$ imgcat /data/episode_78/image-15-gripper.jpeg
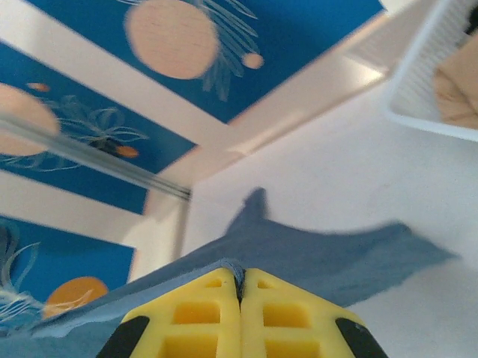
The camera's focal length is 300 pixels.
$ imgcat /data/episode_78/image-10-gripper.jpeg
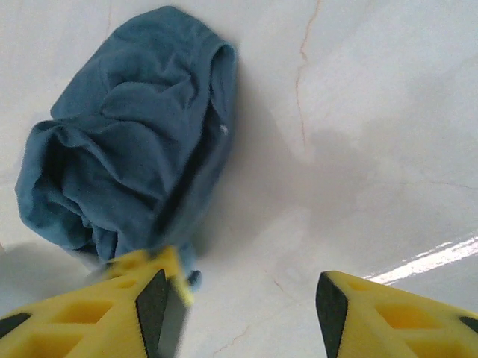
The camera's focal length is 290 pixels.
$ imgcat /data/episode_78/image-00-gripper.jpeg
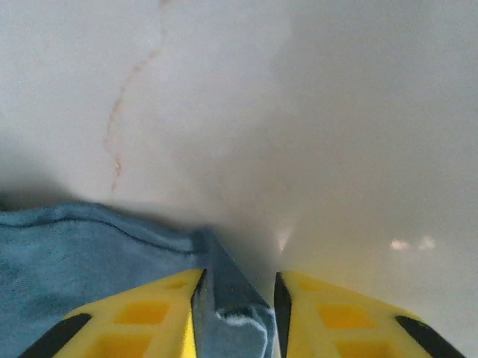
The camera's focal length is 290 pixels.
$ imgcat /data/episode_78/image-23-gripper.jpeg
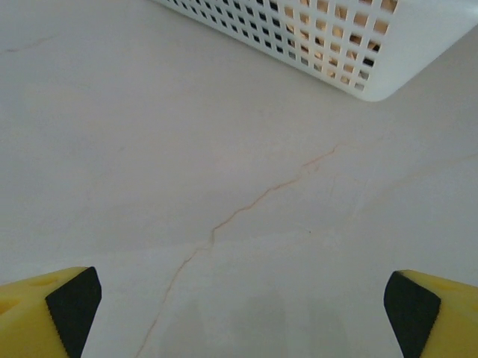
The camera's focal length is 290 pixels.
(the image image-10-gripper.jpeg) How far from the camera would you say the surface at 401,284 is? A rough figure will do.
10 inches
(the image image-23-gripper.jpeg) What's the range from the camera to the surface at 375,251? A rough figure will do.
7 inches
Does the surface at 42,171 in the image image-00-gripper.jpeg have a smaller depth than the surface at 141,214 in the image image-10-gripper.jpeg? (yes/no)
Yes
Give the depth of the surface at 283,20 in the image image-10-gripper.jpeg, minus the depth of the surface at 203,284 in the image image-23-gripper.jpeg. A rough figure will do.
3 inches
